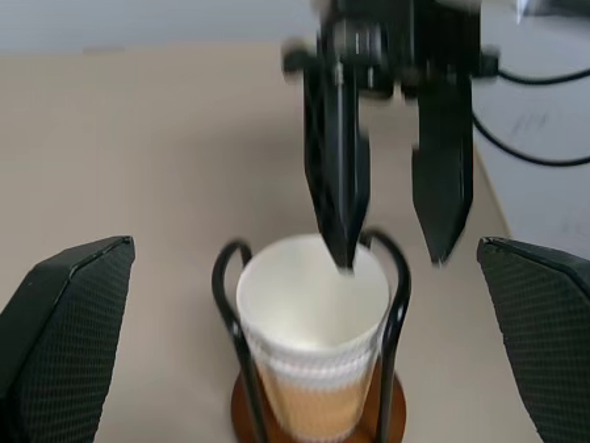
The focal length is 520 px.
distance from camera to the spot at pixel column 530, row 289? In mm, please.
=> 89 mm.
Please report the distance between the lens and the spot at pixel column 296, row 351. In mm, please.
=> 224 mm.
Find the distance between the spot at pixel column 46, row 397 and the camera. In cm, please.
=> 6.3 cm.
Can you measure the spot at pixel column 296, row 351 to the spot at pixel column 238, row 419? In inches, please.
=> 4.3 in.
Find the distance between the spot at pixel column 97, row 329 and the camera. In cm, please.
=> 8.0 cm.
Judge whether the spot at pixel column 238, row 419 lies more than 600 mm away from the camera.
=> No.
